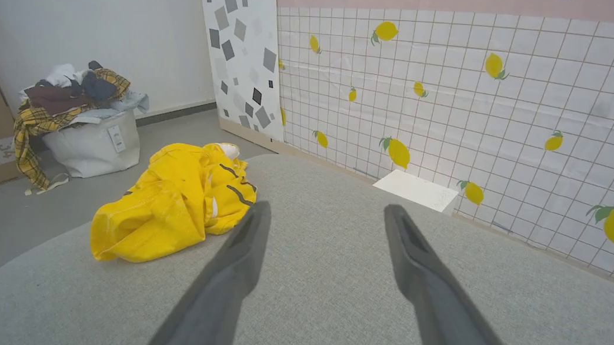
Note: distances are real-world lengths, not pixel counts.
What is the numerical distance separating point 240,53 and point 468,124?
1028 millimetres

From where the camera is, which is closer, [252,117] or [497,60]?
[497,60]

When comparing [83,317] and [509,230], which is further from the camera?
[509,230]

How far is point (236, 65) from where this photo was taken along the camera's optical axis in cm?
140.7

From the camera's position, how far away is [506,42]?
2.187 ft

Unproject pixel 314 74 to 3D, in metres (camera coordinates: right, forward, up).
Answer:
(0.028, 1.105, 0.369)

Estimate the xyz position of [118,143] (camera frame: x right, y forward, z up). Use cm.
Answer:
(-82.7, 128.9, 12.8)

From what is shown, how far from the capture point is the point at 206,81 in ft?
6.557

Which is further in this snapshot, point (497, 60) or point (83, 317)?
point (497, 60)

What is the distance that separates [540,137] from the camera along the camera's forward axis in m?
0.678

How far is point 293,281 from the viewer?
29.2 centimetres

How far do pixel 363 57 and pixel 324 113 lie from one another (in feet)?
0.869

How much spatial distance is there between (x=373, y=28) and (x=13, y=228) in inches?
55.50

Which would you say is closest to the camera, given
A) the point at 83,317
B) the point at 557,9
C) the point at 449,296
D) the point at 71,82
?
the point at 449,296

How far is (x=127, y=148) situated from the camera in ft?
4.407

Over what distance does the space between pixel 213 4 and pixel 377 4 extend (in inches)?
33.87

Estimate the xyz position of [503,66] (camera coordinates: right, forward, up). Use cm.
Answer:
(47.5, 68.7, 25.8)

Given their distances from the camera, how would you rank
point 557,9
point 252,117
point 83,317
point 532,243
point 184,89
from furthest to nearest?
point 184,89 > point 252,117 > point 532,243 > point 557,9 > point 83,317

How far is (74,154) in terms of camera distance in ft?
4.049

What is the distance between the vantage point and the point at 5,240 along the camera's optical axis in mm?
960

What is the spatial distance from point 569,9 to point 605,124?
0.256m

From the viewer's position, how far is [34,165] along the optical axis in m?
1.189

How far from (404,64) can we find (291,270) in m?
0.759
